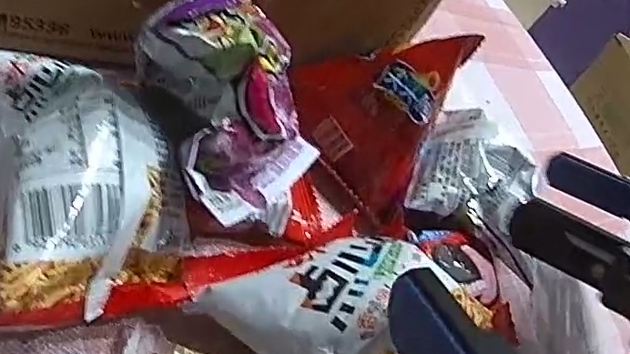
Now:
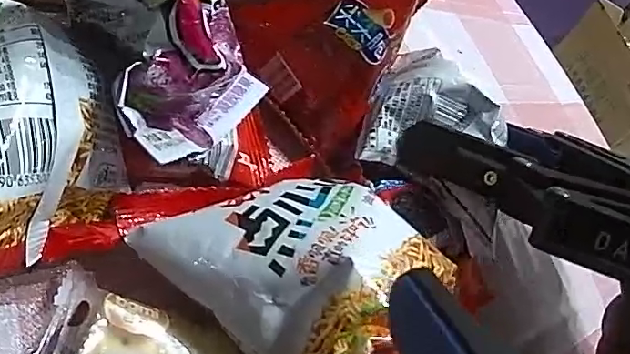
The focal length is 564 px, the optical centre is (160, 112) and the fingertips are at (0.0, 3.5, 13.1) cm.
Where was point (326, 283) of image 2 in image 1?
[383, 336]
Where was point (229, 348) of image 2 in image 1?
out of view
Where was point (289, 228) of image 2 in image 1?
[348, 287]
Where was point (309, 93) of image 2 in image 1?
[358, 152]
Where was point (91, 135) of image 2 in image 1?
[157, 201]
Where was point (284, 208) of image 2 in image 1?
[342, 268]
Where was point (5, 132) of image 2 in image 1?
[73, 196]
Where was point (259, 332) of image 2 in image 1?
out of view
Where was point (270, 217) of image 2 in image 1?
[330, 276]
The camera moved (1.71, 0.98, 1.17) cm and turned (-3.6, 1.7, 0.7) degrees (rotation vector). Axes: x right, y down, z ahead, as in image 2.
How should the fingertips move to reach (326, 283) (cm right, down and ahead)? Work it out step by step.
Same point in image 1: (383, 336)
Lens distortion: too large to triangulate
Depth by eye ≈ 14.0 cm
Right of the camera ≈ 4.4 cm
Down from the camera ≈ 4.5 cm
From the fingertips = (right, down, depth) − fingertips = (4.4, 4.5, 14.0) − (0.0, 3.5, 13.1) = (4.4, 1.0, 0.9) cm
Between the fingers? maybe
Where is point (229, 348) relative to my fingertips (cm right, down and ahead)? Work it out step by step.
Same point in image 1: out of view, so can't triangulate
Depth by eye ≈ 16.3 cm
Right of the camera ≈ 2.2 cm
Down from the camera ≈ 7.3 cm
From the fingertips = (right, down, depth) − fingertips = (2.2, 7.3, 16.3) − (0.0, 3.5, 13.1) = (2.2, 3.8, 3.2) cm
Between the fingers? no
